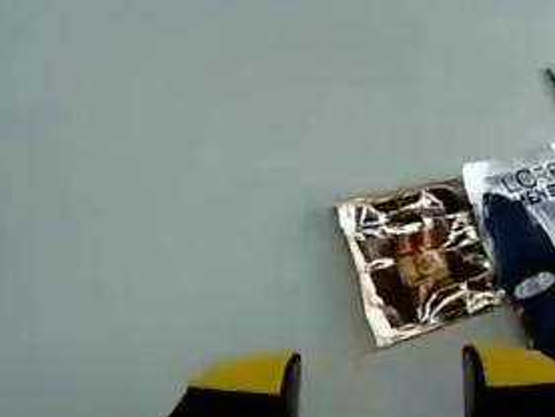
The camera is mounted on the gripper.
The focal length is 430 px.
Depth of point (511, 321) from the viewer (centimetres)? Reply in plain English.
I'd estimate 16.2 centimeters.
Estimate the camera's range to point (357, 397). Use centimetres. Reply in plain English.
The depth is 15.1 centimeters.
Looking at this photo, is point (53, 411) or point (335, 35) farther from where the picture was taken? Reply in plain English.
point (335, 35)
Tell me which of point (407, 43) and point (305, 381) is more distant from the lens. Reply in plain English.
The farther one is point (407, 43).
